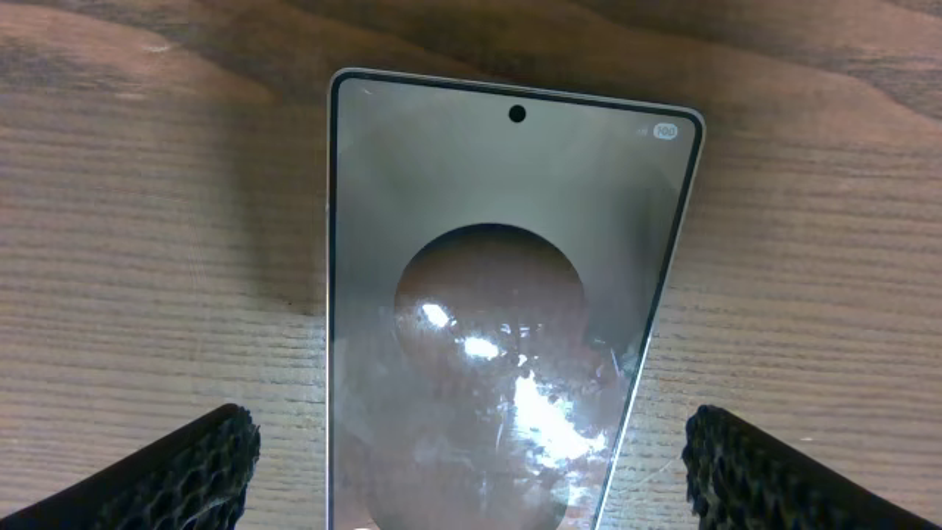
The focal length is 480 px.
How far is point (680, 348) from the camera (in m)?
0.126
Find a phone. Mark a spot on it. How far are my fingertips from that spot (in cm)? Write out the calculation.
Where the fingertips would meet: pixel (470, 434), depth ≈ 9.5 cm
Phone: pixel (511, 186), depth ≈ 10.1 cm
Forward = object depth - fingertip depth = 10.1 - 9.5 = 0.6 cm
Right of the fingertips ≈ 0.9 cm
Down from the fingertips ≈ -5.0 cm
Straight-line distance = √(forward² + right² + down²) = √(0.6² + 0.9² + (-5.0)²) = 5.1 cm
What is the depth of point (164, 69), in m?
0.102
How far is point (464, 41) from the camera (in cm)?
10.0
